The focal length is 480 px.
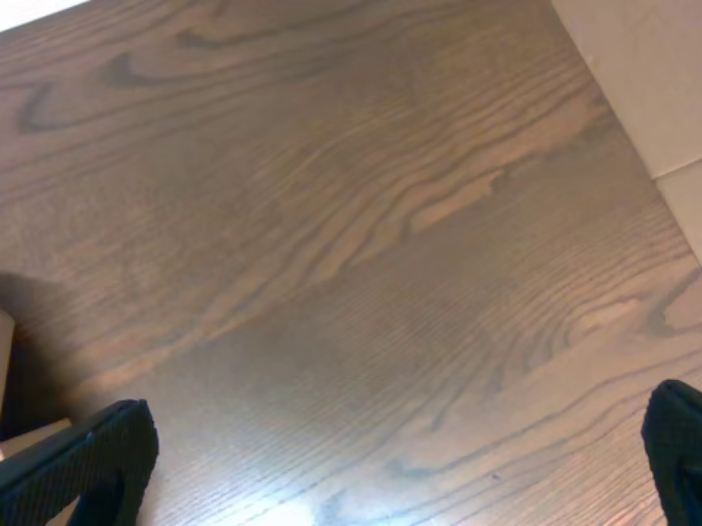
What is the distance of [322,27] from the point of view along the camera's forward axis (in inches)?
19.68

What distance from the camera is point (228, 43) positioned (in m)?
0.489

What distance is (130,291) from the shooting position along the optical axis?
0.449 metres

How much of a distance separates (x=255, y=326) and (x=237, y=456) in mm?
118

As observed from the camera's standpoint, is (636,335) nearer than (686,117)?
Yes

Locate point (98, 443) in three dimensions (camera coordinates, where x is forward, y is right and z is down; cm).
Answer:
(7.5, -3.8, 2.8)

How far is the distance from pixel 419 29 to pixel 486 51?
0.078 metres

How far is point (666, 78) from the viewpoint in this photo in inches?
20.97

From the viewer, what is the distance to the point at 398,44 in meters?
0.505

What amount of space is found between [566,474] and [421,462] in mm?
150

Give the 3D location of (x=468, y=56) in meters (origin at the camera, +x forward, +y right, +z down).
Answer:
(0.511, 0.130, -0.227)

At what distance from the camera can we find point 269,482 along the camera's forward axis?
1.437 ft

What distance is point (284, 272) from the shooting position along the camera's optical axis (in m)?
0.463

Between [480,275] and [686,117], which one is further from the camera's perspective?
[686,117]

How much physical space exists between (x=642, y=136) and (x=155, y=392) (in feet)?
1.900

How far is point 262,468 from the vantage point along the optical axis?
439 millimetres

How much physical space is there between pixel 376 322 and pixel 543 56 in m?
0.354

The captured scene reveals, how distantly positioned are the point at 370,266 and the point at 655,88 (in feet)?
1.316

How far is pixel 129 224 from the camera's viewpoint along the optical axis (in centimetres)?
45.7

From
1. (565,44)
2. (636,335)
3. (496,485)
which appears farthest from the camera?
(565,44)

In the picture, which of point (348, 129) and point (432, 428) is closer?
point (432, 428)

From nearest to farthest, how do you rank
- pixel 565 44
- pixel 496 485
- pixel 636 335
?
pixel 496 485 < pixel 636 335 < pixel 565 44

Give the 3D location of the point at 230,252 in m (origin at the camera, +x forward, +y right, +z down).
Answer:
(0.461, -0.114, -0.011)
